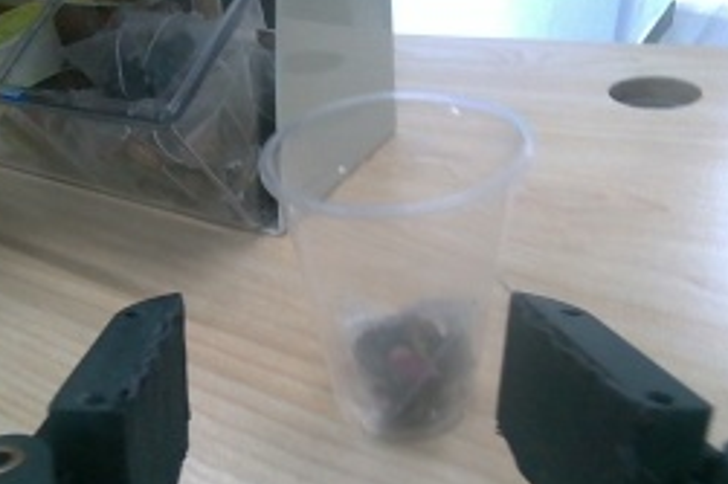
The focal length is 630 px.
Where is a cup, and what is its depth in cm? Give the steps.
Location: (393, 166)
Edges: (336, 402), (411, 95)
Apparent size = sqrt((411 - 336)**2 + (402 - 95)**2) = 316 px
True size ~ 10.1 cm
Distance = focal length * true size / apparent size = 630 * 10.1 / 316 = 20.1 cm
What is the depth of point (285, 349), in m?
0.25
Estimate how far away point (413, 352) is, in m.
0.18
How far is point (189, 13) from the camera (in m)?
0.32
